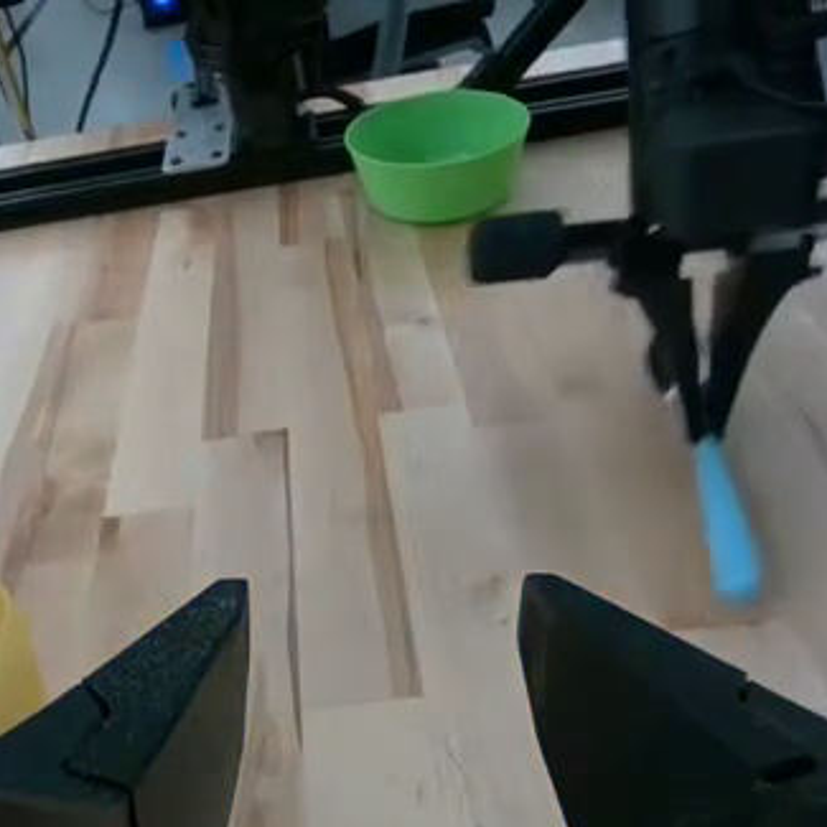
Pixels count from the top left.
The along-axis distance from the fingertips to the blue handle at 729,535 works out to 18.2 cm.
The arm's lateral step to align the jaws with the blue handle at 729,535 is 14.5 cm to the right.
